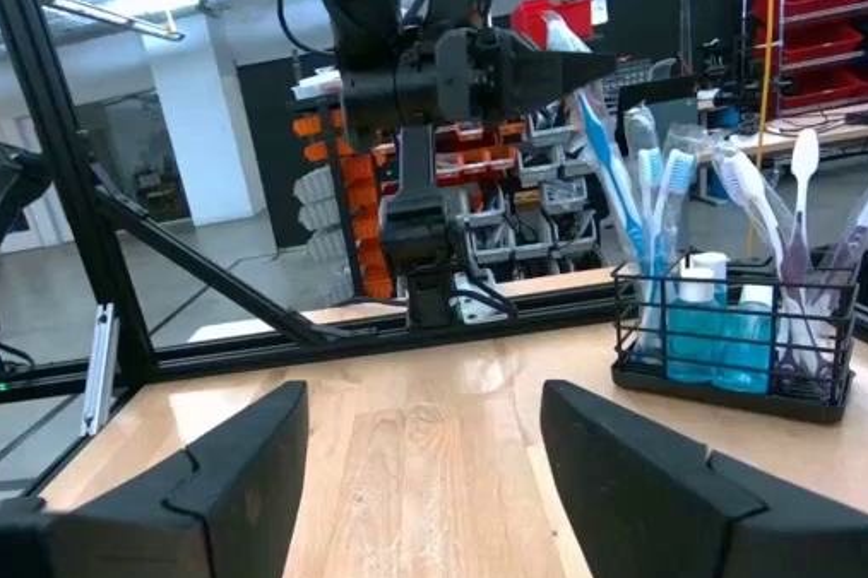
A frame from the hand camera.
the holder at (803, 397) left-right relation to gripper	Right
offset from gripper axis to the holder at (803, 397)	29.2 cm right, 13.8 cm down
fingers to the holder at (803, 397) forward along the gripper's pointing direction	23.9 cm
